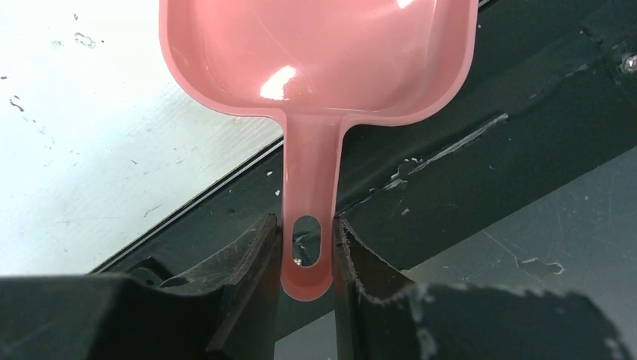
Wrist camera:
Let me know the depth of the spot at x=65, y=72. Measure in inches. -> approx. 7.4 inches
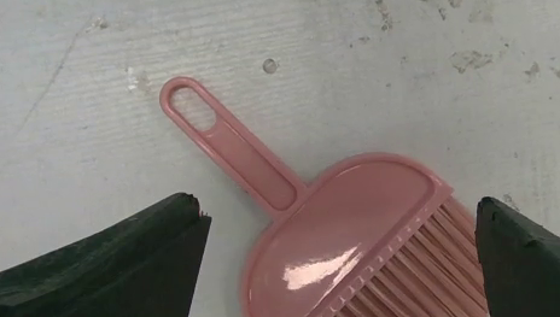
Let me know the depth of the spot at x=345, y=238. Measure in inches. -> approx. 10.2 inches
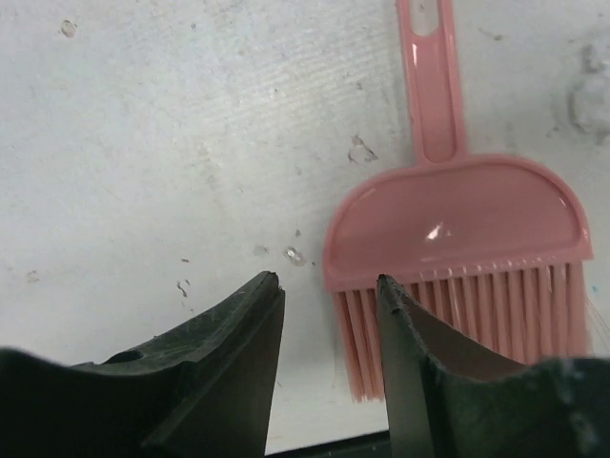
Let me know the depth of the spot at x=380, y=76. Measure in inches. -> approx. 6.9 inches
